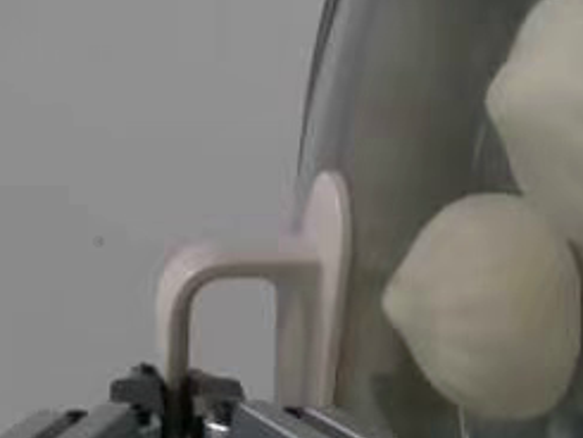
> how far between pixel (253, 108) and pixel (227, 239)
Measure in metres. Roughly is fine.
Looks like 0.09 m.
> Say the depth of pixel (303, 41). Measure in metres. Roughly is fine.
It's 0.55 m away.
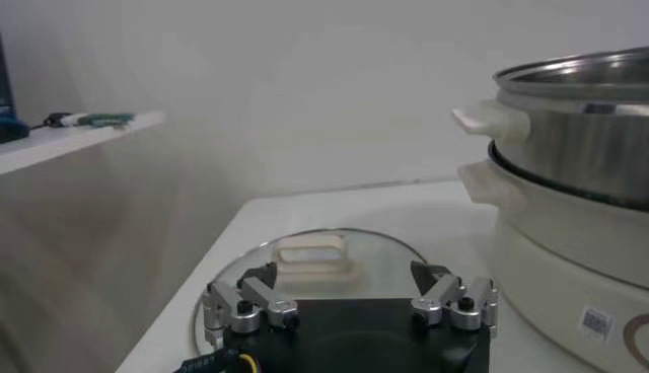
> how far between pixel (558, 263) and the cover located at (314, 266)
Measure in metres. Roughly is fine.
Looks like 0.23 m.
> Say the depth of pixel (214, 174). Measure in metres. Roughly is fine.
It's 0.70 m away.
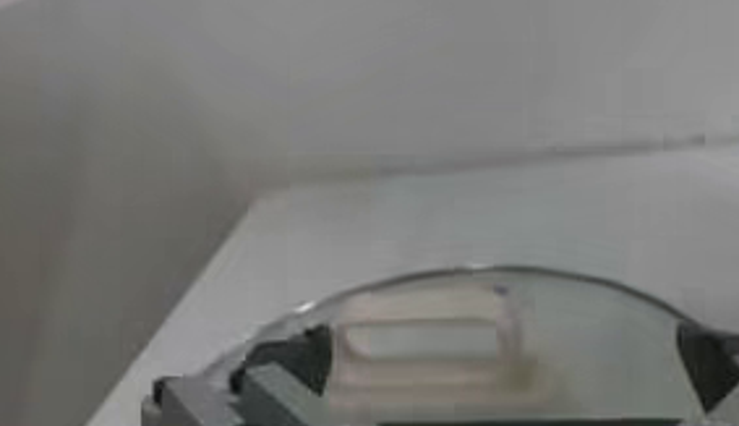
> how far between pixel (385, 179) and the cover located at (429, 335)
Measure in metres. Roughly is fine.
Looks like 0.31 m.
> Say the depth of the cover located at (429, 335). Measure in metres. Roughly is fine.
It's 0.39 m away.
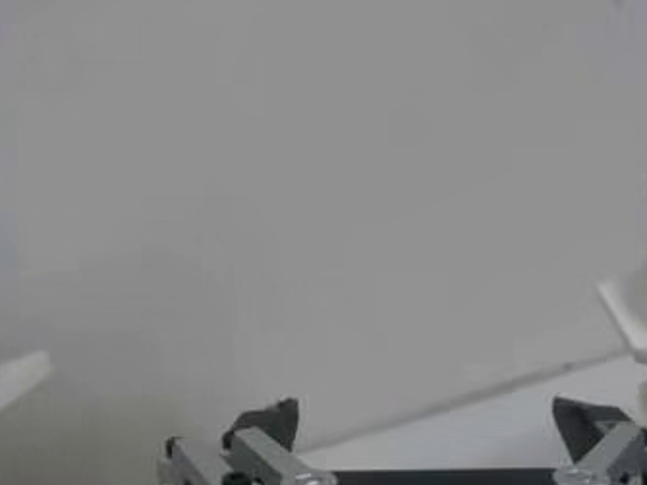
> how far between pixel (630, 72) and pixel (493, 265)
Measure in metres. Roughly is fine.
Looks like 0.21 m.
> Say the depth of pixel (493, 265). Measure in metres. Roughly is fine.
It's 0.60 m away.
